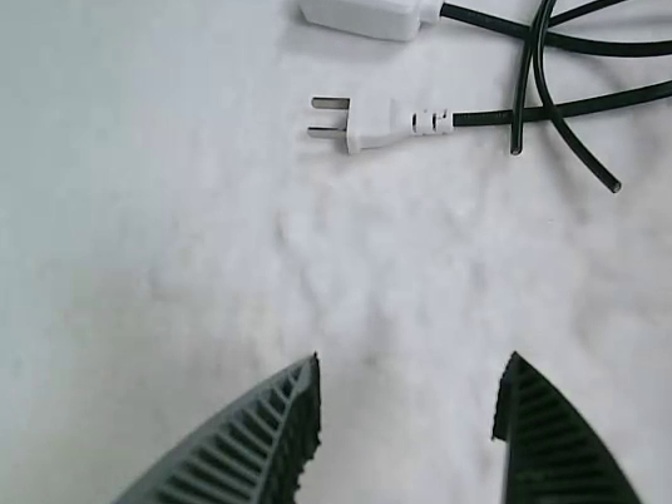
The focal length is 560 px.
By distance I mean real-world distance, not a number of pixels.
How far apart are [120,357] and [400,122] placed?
132 millimetres

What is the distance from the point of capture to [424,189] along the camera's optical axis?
201mm

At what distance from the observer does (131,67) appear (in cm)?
25.9

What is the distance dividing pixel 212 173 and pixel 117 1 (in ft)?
0.376

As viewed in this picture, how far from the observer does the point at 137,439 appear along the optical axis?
0.194 m

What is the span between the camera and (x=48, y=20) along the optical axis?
0.933ft

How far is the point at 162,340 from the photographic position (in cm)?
20.5

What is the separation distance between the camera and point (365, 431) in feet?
0.576

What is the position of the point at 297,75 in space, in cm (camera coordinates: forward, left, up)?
(23.4, 1.5, 7.2)

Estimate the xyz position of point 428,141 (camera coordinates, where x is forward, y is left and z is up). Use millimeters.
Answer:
(208, -34, 41)

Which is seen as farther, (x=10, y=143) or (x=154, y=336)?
(x=10, y=143)

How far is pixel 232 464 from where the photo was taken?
9.3cm

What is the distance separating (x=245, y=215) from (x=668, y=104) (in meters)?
0.153

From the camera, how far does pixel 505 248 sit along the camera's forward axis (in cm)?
18.5

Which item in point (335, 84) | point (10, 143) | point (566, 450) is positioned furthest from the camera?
point (10, 143)

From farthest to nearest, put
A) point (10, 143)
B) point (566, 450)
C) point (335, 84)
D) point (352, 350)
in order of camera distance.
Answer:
point (10, 143), point (335, 84), point (352, 350), point (566, 450)

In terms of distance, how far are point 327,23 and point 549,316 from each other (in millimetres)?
144

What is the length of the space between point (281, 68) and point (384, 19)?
47 mm

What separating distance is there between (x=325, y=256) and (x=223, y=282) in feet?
0.128

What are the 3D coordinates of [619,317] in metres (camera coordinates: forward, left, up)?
(0.169, -0.086, -0.020)

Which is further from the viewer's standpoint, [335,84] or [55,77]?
[55,77]

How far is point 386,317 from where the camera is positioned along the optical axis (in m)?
0.187
